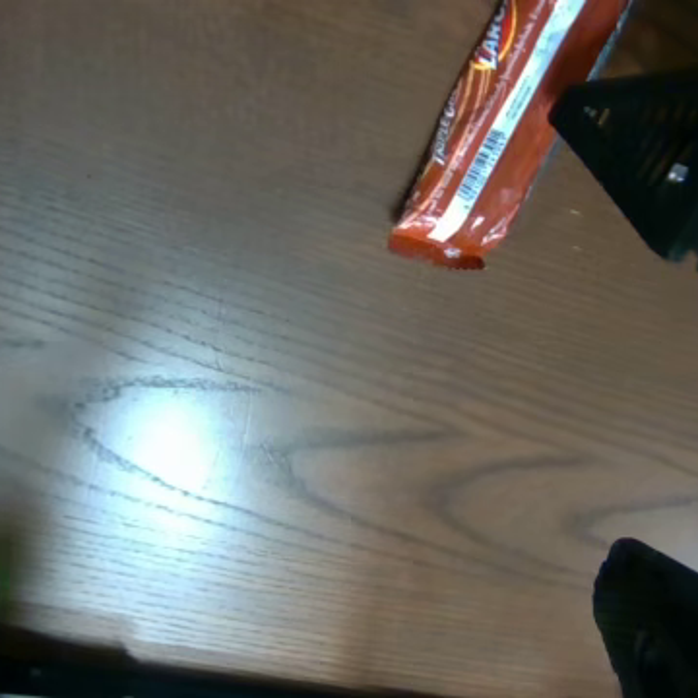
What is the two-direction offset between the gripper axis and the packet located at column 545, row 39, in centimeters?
right by 10.2 cm, up by 7.4 cm
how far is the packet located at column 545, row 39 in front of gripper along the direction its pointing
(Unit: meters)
0.210 m
